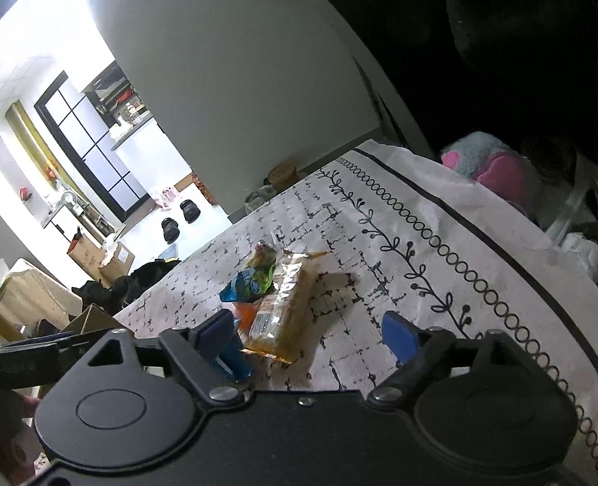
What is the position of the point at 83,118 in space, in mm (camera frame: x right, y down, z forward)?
(-2382, -1370, 2010)

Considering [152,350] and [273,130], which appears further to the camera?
[273,130]

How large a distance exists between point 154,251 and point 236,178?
3.081ft

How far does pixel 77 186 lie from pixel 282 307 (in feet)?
11.256

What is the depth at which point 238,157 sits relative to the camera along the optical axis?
1.223 metres

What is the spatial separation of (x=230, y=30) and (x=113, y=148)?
1.745 m

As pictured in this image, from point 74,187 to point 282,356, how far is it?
344.7 centimetres

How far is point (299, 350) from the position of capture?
205 mm

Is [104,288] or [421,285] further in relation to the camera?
[104,288]

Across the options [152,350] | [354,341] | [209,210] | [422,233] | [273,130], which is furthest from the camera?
[209,210]

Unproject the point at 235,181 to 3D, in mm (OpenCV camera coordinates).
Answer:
(-344, -311, 1282)

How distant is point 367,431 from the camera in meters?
0.045

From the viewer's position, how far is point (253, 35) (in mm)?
921

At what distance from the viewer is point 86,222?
231.7 cm

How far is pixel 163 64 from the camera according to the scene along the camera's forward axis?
871 mm

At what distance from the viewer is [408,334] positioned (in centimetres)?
9.8

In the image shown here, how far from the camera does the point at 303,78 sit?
1096 millimetres

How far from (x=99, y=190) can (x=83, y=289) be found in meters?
1.930

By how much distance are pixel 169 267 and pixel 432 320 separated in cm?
117.0

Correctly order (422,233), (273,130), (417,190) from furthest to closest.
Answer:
(273,130) > (417,190) > (422,233)

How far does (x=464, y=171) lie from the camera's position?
204 millimetres

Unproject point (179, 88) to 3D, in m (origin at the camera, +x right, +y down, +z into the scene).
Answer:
(-0.545, -0.675, 0.959)

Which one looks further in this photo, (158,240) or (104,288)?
(158,240)
